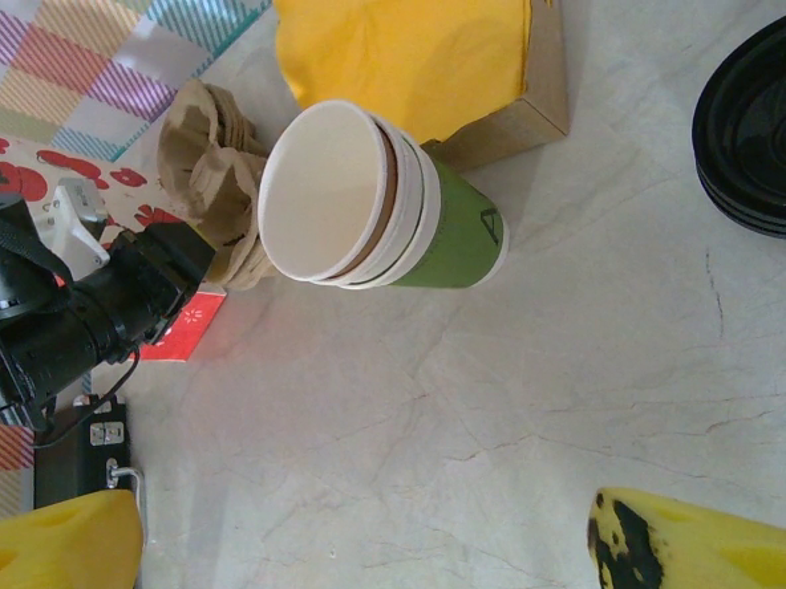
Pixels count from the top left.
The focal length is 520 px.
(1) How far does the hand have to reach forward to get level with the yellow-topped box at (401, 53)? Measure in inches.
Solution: Something like 13.4 inches.
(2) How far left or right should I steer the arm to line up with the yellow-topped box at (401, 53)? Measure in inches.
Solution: Something like 1.2 inches to the right.
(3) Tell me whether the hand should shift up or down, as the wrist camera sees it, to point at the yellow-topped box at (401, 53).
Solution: The gripper should go up.
